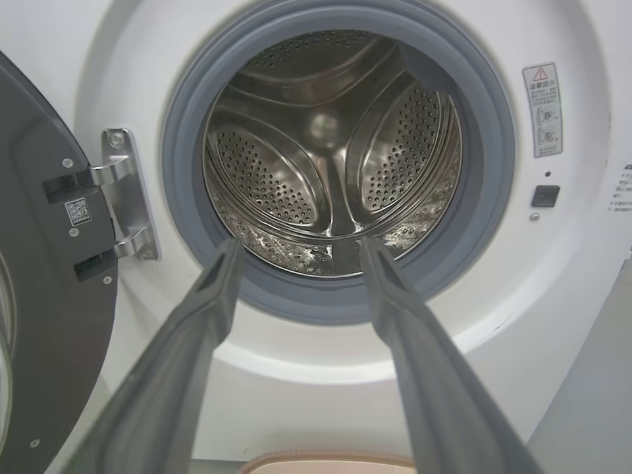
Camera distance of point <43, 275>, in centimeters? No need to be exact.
Roughly 25 centimeters.
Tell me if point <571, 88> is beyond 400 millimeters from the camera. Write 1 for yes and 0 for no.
0
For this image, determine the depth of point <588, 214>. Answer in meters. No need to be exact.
It's about 0.31 meters away.
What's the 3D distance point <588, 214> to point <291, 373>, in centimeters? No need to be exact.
About 37 centimeters, straight-line.
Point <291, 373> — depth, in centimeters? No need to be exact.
I'd say 42 centimeters.
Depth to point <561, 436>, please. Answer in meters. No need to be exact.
0.58 meters from the camera.
